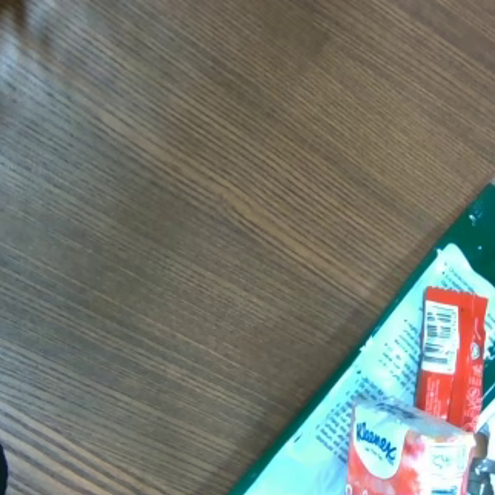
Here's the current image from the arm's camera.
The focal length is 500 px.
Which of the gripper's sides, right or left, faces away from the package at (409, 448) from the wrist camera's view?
left
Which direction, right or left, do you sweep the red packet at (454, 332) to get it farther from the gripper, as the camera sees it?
right
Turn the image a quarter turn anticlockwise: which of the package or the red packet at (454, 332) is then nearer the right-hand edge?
the package
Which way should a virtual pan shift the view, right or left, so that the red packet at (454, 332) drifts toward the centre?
right
